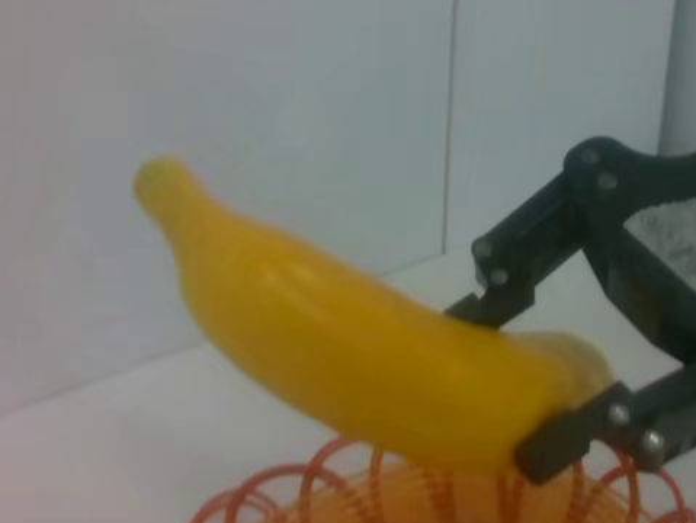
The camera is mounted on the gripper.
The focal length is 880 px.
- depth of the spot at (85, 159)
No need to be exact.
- 42 cm, roughly.
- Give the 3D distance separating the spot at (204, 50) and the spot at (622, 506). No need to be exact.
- Best guess: 29 cm.
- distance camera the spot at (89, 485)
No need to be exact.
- Its depth is about 38 cm.
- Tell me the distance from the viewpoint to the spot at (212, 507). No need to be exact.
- Maybe 27 cm.
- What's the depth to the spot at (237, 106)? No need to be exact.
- 48 cm, roughly.
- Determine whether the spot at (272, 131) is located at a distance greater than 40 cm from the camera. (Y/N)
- Y
